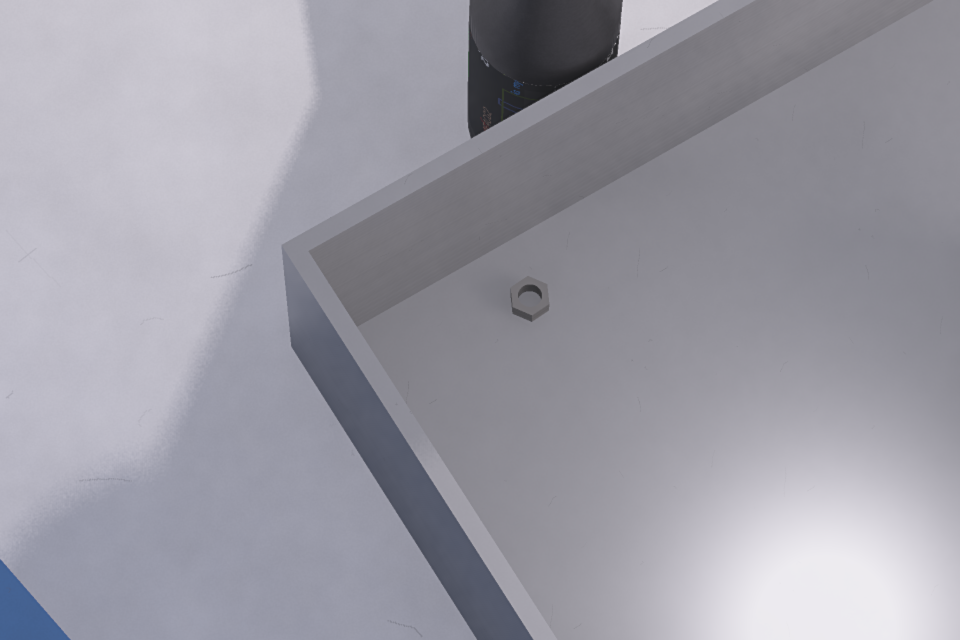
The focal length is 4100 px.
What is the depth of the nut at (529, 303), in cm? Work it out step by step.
Real size ≈ 1.9 cm
Opposite edges: (529, 277), (529, 320)
Size in the image = 320 - 277 = 43 px
Distance = focal length × real size / size in the image = 4100 × 1.9 / 43 = 181.2 cm
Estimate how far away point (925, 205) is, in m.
1.81
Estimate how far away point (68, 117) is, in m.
1.82
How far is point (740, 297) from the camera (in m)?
1.79
